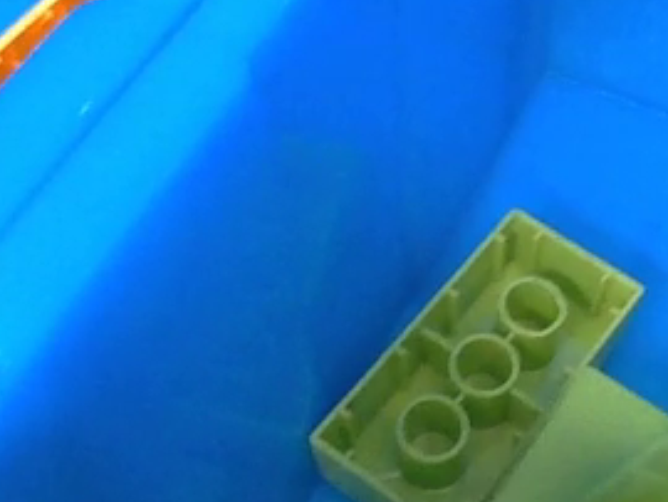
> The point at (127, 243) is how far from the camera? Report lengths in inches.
3.9 inches
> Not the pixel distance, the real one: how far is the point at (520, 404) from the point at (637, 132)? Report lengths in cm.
8.9 centimeters
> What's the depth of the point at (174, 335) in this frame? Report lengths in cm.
11.6 centimeters
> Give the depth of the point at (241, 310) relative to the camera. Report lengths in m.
0.130 meters
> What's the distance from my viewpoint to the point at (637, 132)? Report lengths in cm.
23.1 centimeters
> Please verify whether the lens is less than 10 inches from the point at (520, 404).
yes
